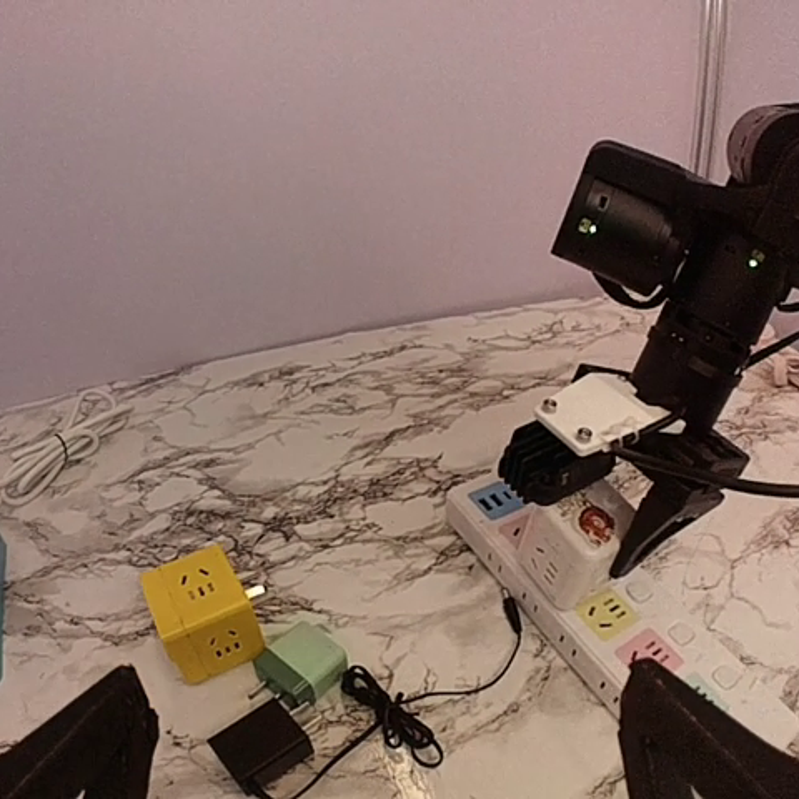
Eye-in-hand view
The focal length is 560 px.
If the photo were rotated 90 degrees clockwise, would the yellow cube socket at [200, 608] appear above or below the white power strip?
above
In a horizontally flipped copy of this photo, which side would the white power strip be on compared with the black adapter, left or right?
left
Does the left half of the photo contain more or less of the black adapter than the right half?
more
